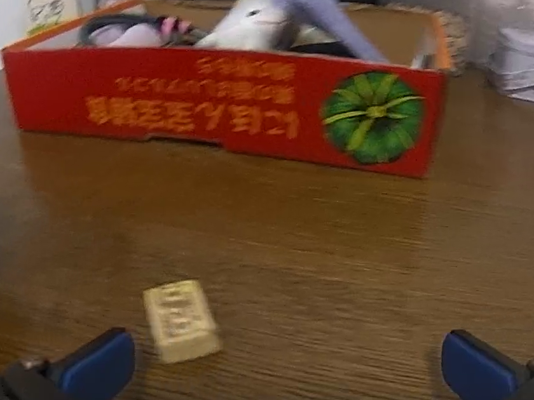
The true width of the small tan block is 0.023 m.
